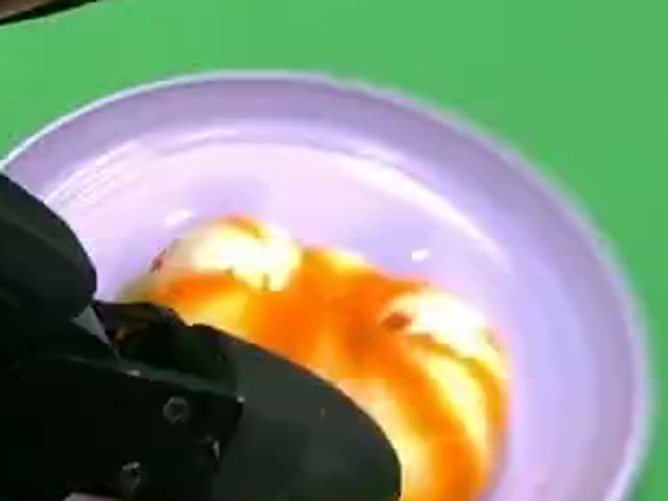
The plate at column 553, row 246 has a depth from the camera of 0.306 meters.
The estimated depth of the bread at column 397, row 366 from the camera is 0.228 meters.
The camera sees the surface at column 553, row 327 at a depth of 0.288 meters.
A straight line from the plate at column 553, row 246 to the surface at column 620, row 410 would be 0.071 meters long.
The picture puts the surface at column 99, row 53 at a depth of 0.369 meters.
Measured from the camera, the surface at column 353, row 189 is 0.322 meters away.
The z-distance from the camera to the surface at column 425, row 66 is 0.404 meters.
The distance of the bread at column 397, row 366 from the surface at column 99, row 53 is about 0.219 meters.
